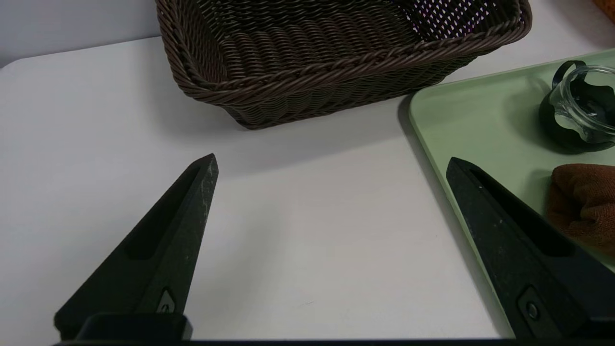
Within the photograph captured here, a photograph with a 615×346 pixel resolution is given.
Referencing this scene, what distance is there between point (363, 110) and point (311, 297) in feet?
0.641

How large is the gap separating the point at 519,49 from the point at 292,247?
0.363 metres

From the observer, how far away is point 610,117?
294 millimetres

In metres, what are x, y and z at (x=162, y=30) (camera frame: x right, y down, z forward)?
(-0.108, -0.108, 0.229)

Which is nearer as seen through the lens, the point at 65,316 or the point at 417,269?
the point at 65,316

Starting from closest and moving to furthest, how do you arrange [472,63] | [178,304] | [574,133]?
[178,304], [574,133], [472,63]

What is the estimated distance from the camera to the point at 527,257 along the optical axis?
77 mm

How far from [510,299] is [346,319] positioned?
0.176 m

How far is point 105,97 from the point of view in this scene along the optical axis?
13.28 inches

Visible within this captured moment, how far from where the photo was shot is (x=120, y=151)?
1.008 feet

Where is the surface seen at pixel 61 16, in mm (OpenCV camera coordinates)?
(-271, -175, 339)

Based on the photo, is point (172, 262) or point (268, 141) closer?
point (172, 262)

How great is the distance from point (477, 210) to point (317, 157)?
210 mm

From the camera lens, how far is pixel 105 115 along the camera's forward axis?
327 millimetres

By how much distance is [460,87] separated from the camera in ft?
1.107

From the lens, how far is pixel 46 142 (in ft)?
1.021

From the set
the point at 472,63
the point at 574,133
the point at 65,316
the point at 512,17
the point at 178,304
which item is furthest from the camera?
the point at 472,63

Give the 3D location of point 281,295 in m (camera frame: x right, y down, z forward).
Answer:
(-0.020, 0.097, 0.249)

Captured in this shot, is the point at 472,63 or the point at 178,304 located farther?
the point at 472,63

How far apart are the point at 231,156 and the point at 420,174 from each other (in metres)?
0.184

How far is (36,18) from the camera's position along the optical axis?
33.5 cm

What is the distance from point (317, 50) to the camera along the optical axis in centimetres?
35.0

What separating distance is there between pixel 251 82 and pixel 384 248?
172 mm
